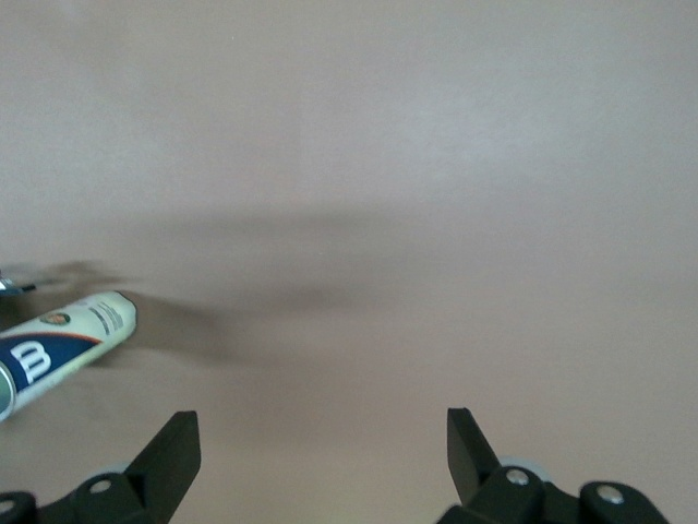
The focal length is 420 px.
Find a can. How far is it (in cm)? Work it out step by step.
Location: (47, 348)
Endpoints: (37, 318), (73, 372)
Span in pixels = √((73 - 37)² + (372 - 318)²) = 65 px
True span ≈ 7.0 cm
Distance = focal length × true span / span in pixels = 420 × 7.0 / 65 = 45.2 cm
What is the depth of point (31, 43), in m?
0.513
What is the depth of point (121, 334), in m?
0.541
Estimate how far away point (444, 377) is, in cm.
56.2
